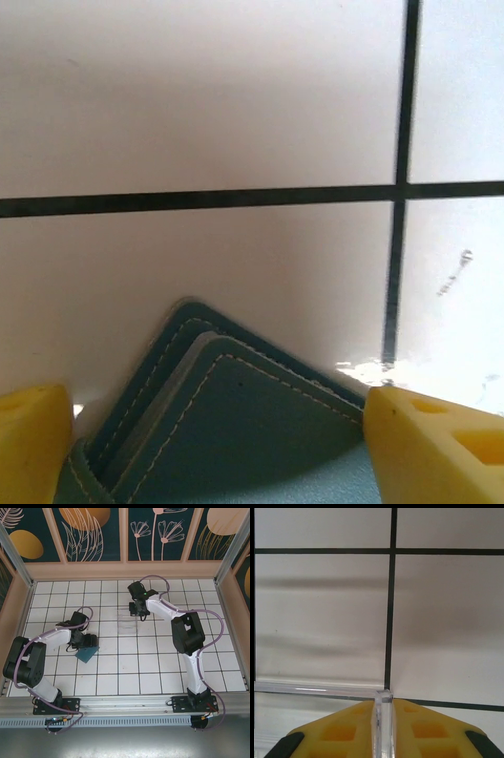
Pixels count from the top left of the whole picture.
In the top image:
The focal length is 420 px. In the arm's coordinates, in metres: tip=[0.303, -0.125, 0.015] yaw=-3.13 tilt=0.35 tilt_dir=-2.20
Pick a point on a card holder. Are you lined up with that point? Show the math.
Card holder: pixel (234, 420)
Going straight down, the gripper lands at: (217, 405)
Offset right in the image ≈ 0.003 m
Offset up in the image ≈ -0.002 m
Image right, in the arm's axes = (cos(yaw), sin(yaw)) = (cos(-3.13), sin(-3.13)) = (-1.000, -0.012)
Image up, in the arm's axes = (-sin(yaw), cos(yaw)) = (0.012, -1.000)
Move = offset right · image right + offset up · image up = 0.003 · (-1.000, -0.012) + (-0.002) · (0.012, -1.000) = (-0.003, 0.002) m
Goal = tip + move = (0.303, -0.125) + (-0.003, 0.002) = (0.300, -0.123) m
Distance to move = √((-0.003)² + 0.002²) = 0.004 m
Lined up (within 0.02 m)? 0.004 < 0.02, so yes
